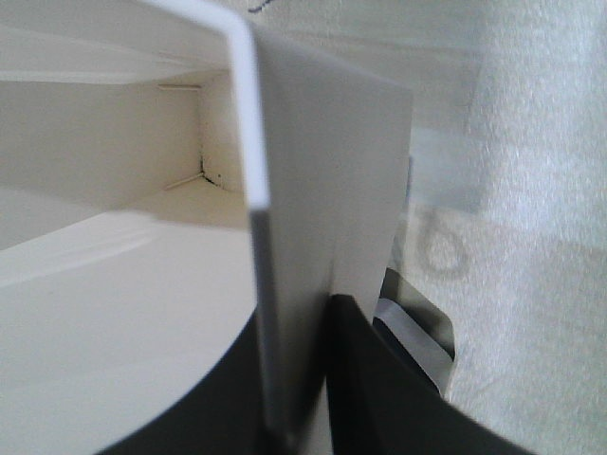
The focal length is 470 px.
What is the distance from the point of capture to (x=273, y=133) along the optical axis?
94 mm

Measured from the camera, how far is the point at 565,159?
706 mm

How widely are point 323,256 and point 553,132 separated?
69.7cm

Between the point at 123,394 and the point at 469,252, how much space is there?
2.072ft

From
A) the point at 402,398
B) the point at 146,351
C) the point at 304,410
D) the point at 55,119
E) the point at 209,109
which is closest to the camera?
the point at 402,398

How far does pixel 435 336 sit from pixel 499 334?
0.170 m

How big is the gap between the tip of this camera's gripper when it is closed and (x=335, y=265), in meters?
0.031

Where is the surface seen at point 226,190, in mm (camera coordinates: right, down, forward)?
(-102, -30, 604)

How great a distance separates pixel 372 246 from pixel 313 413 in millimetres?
114

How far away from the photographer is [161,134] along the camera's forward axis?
528 mm

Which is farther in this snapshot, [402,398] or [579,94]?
[579,94]

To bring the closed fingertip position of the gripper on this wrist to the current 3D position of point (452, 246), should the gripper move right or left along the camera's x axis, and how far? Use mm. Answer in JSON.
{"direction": "right", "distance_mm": 243}

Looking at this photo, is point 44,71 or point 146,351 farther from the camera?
point 44,71

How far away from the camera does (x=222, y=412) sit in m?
0.068

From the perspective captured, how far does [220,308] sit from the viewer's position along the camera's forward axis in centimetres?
32.6

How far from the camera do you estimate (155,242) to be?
434 mm

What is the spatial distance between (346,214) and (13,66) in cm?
27.9

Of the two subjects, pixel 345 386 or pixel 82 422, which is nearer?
pixel 345 386

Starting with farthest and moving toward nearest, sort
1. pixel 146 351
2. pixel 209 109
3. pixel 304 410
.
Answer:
1. pixel 209 109
2. pixel 146 351
3. pixel 304 410

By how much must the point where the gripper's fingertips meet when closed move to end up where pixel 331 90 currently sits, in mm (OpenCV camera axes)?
(7, -65, 15)

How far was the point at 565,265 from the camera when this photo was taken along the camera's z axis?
716mm

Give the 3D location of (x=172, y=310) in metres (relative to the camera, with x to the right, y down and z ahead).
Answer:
(-0.092, 0.068, 0.326)

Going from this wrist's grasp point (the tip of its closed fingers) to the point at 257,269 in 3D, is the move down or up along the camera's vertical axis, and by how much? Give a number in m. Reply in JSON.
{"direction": "up", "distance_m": 0.019}

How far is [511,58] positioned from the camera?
0.722 metres

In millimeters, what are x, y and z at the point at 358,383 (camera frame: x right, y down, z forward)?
(9, 28, 79)

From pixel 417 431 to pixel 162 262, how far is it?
0.365 meters

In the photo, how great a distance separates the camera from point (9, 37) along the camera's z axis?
0.244 m
